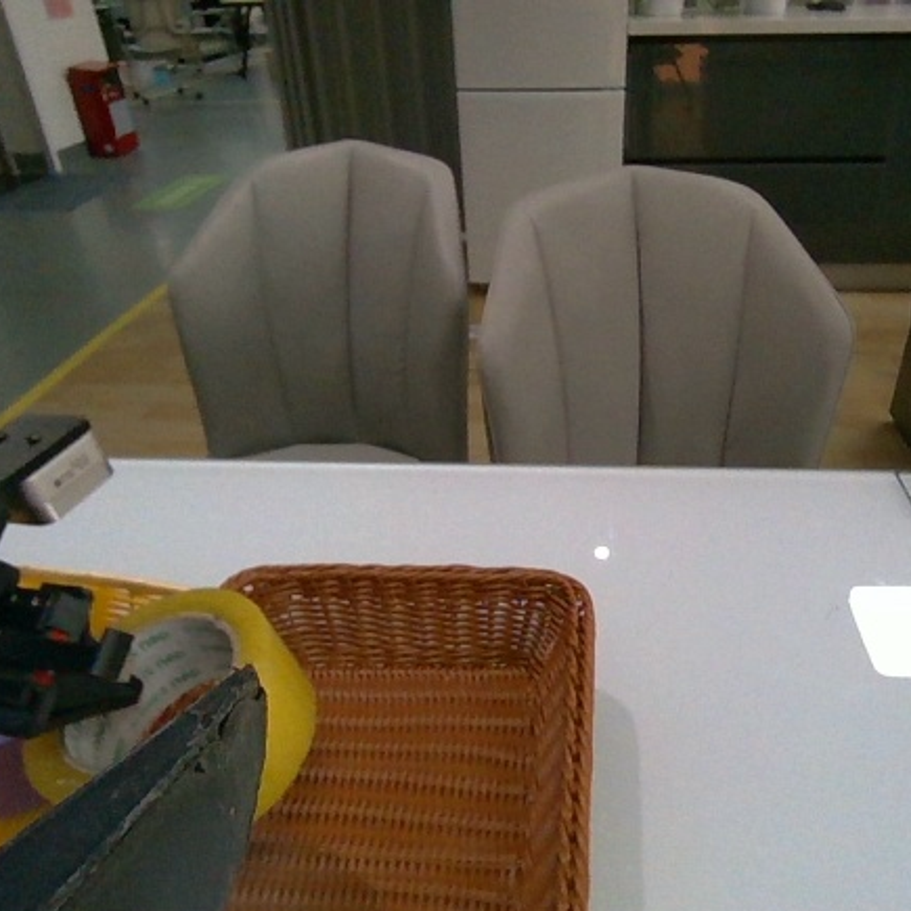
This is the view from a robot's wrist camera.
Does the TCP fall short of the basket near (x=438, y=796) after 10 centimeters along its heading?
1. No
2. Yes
2
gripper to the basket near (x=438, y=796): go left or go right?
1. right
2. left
2
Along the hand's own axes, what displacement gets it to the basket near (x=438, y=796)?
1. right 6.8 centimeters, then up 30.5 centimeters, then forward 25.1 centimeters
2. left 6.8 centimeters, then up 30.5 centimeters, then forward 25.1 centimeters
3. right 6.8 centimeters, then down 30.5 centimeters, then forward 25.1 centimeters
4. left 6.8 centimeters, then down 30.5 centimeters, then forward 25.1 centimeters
4
